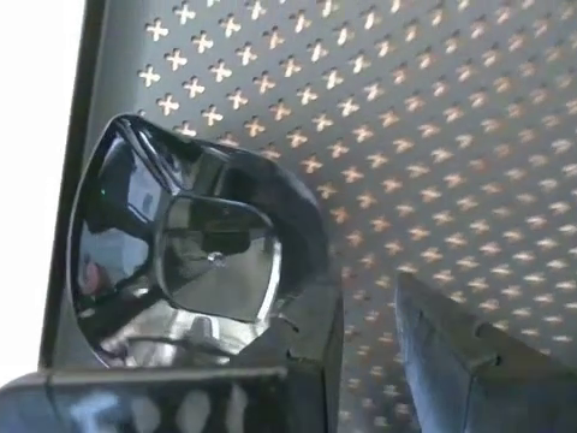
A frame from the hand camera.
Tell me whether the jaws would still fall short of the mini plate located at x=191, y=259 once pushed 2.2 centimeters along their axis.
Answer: Yes.
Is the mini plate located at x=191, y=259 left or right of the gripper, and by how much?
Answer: Left by 6.7 centimeters.
